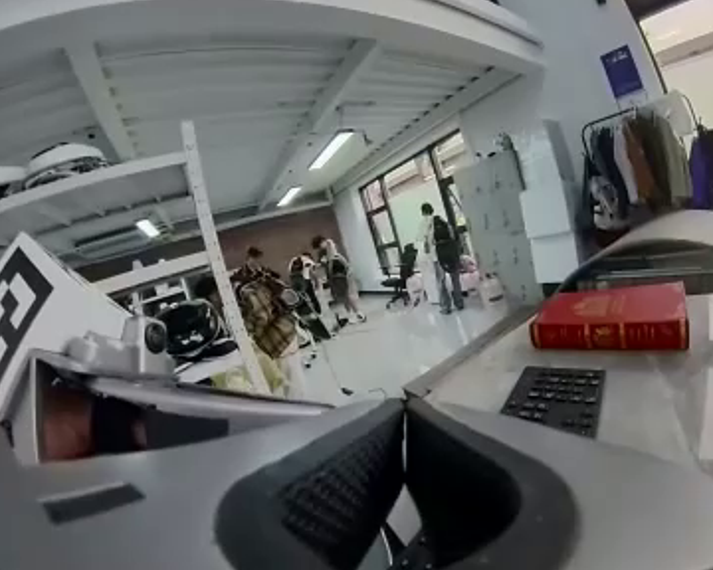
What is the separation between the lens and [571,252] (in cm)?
235.2

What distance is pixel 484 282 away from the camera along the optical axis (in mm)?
3379

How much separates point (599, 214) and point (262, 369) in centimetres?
298.6

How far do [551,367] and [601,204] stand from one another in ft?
8.325

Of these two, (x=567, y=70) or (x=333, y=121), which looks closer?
(x=567, y=70)

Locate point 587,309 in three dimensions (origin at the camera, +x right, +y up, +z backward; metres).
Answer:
(0.424, -0.056, -0.459)

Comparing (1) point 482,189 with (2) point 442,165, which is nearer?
(1) point 482,189

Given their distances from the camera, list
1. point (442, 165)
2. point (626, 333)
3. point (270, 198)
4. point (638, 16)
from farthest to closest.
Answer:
point (270, 198), point (442, 165), point (638, 16), point (626, 333)

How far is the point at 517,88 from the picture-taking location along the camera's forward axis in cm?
263.7

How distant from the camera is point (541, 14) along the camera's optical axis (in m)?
2.028

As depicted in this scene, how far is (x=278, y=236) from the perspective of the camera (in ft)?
18.070

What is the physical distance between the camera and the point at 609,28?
1.567 m

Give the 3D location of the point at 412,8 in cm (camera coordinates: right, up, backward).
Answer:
(32.6, 189.9, -153.7)

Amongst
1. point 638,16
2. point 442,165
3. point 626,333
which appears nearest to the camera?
point 626,333

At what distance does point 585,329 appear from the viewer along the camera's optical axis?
41.6 centimetres

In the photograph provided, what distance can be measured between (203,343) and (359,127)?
3591 millimetres

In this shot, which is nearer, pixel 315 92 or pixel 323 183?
pixel 315 92

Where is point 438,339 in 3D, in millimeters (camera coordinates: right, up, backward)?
(901, -619, -3232)

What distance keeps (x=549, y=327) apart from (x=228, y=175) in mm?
4695

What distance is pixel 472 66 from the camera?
2.659 meters

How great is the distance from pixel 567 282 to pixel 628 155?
3.946ft

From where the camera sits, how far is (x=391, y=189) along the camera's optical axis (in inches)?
199.39

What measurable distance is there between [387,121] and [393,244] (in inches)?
80.77
